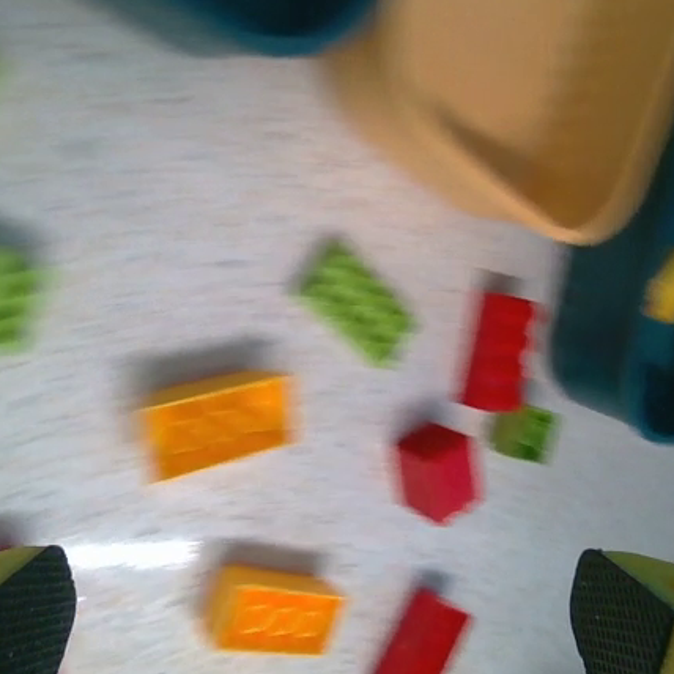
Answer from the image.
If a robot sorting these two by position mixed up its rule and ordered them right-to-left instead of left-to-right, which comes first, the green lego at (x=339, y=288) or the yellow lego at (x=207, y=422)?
The green lego

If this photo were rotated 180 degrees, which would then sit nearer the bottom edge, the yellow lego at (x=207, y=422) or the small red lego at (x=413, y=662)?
The yellow lego

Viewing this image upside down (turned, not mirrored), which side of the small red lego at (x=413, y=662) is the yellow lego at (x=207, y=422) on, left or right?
Right

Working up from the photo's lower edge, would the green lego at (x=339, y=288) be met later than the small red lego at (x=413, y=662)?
Yes

